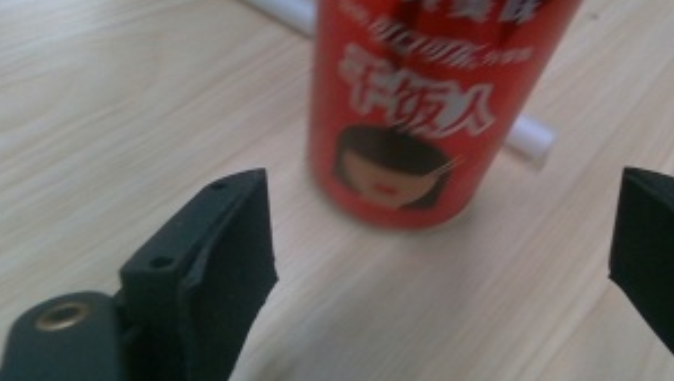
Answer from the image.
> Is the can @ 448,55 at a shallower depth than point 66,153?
yep
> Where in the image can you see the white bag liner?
not in this picture
